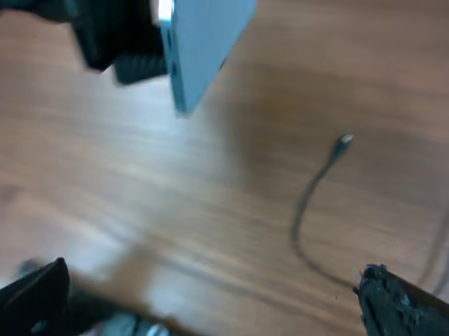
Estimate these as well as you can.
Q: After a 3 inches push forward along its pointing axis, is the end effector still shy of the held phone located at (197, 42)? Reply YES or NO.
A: YES
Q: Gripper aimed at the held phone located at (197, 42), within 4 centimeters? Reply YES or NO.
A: NO
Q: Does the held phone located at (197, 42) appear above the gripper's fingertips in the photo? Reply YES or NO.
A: YES
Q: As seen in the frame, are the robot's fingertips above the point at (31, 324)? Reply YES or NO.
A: YES
